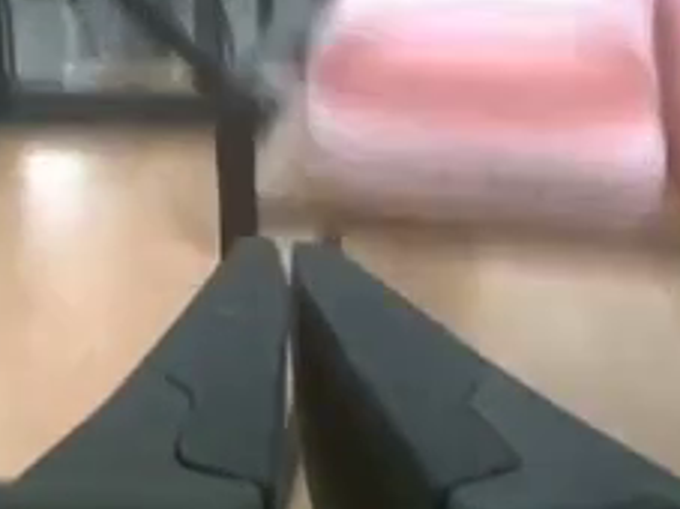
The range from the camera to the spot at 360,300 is 0.096 meters.
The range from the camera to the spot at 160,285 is 0.535 meters.
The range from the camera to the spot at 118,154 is 0.730 meters.
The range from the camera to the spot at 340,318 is 0.092 meters.
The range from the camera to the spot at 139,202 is 0.643 meters.
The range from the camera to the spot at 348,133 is 0.309 meters.
